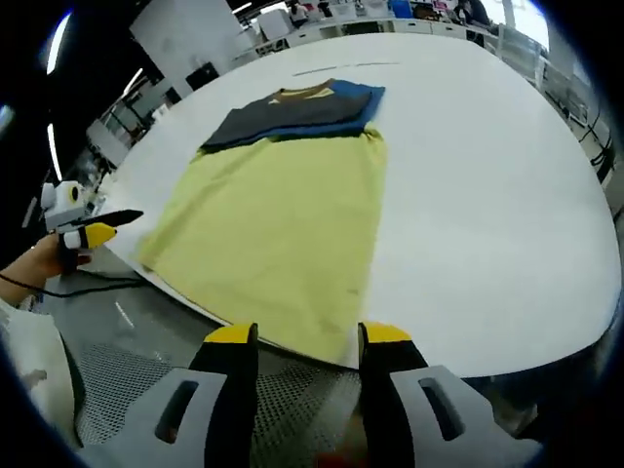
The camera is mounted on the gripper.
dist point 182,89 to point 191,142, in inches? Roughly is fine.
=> Roughly 123 in.
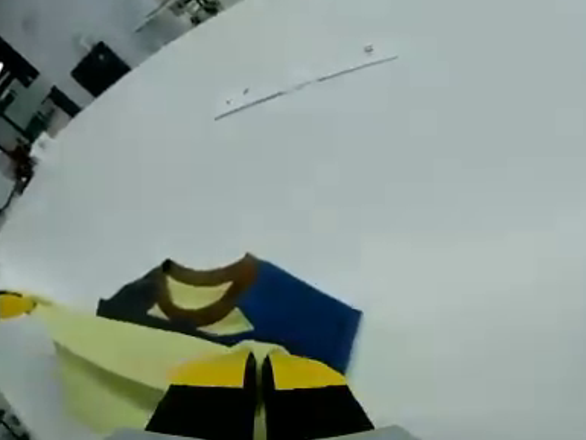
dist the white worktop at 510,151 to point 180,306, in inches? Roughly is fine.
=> Roughly 14 in.
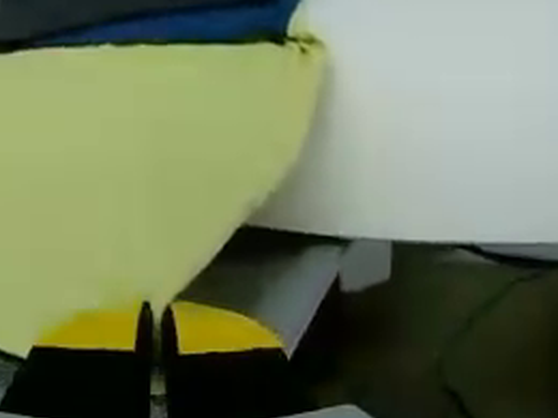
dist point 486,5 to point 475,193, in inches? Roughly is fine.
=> Roughly 5 in.
